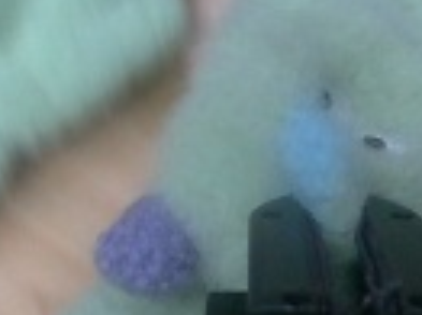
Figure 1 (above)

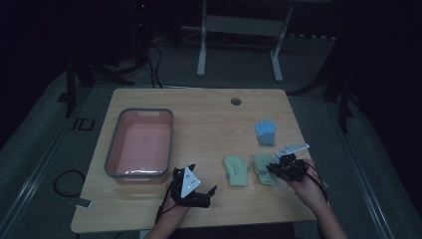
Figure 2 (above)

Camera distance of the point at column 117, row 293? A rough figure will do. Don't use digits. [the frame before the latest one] fourteen centimetres
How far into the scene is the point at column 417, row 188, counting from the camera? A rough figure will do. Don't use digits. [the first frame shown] twelve centimetres
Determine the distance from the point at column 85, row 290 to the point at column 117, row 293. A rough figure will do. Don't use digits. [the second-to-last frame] two centimetres
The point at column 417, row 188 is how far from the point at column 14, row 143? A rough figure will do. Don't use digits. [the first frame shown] nine centimetres
